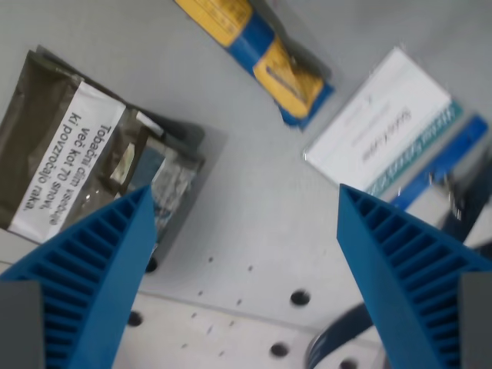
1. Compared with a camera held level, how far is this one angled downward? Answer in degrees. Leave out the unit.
67
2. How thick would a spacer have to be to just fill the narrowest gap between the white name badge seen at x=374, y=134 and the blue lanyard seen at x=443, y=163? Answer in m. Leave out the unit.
0.010
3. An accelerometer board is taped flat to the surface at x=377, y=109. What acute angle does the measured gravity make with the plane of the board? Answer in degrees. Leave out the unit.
89
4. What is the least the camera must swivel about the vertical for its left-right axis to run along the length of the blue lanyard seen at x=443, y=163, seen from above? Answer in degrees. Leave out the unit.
52
